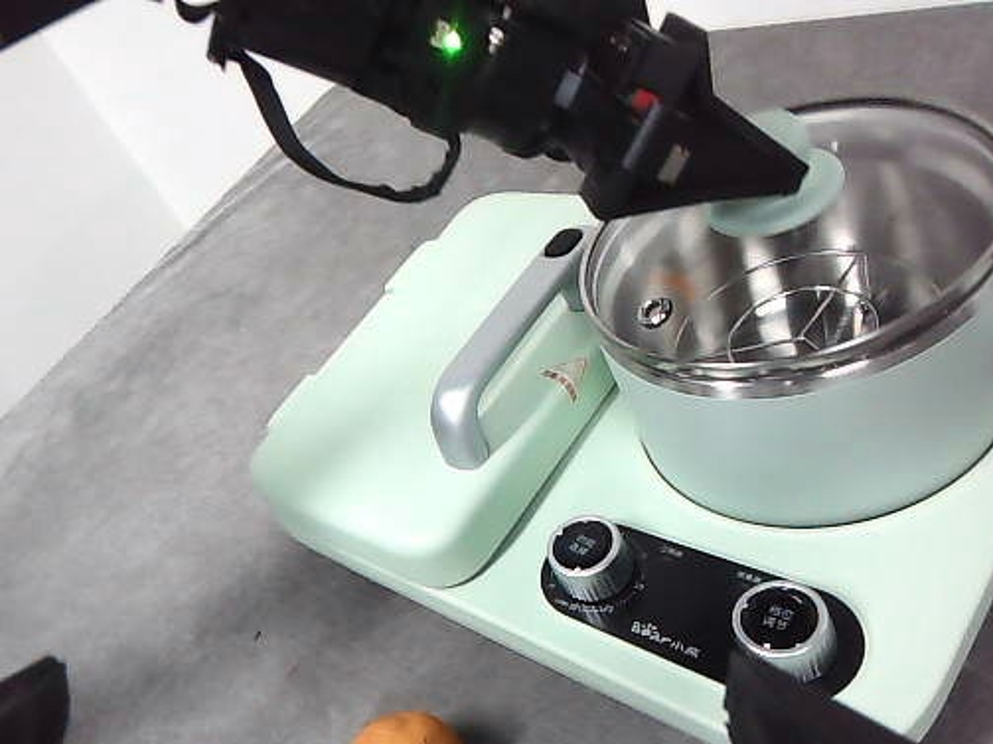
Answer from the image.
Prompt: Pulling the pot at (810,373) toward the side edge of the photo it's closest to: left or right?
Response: right

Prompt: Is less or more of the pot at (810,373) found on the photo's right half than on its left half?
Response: more

